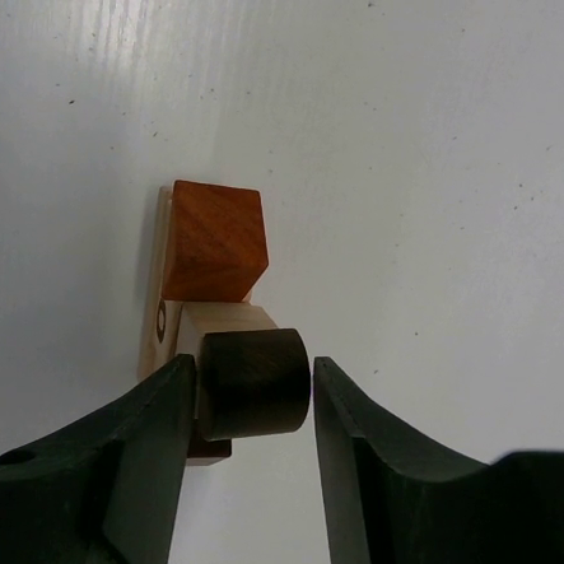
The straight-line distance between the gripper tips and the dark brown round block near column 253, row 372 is 0.3 inches.
